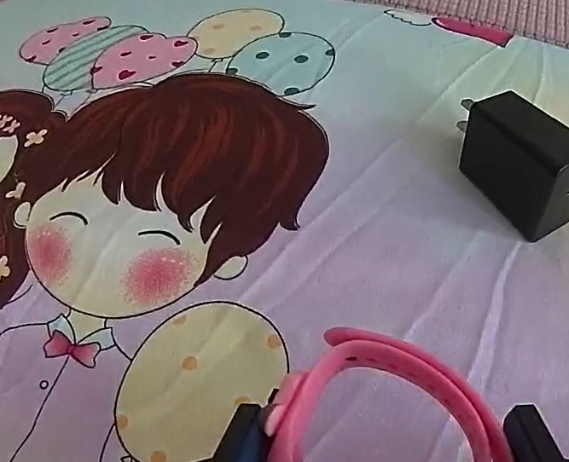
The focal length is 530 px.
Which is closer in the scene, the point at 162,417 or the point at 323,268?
the point at 162,417

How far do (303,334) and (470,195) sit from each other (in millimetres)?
95

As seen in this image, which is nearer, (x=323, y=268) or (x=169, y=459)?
(x=169, y=459)

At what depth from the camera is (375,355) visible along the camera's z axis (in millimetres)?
117

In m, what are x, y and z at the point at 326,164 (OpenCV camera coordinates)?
(0.018, -0.029, 0.230)

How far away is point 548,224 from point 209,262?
0.137 metres

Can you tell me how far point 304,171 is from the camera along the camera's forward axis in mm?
228

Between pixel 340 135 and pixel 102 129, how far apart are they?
12.2cm

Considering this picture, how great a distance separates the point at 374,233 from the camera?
206 millimetres

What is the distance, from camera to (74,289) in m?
0.207

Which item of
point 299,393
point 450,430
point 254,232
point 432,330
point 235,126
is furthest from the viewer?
point 235,126

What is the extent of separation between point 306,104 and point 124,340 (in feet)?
0.466

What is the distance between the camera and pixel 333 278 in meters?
0.195

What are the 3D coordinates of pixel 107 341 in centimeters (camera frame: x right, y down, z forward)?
(-7.0, 4.1, 19.3)

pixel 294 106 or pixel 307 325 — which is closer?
pixel 307 325

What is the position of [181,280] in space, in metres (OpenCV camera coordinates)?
(-0.041, 0.018, 0.202)

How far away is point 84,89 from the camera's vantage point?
0.281m

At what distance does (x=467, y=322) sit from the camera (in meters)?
0.179

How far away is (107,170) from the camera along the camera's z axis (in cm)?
23.9

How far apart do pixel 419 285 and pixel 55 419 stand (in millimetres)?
147

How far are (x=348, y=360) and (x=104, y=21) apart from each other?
1.043ft

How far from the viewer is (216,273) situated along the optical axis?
20.1 centimetres

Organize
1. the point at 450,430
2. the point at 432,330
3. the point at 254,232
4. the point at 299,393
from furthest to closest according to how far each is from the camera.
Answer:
the point at 254,232 → the point at 432,330 → the point at 450,430 → the point at 299,393
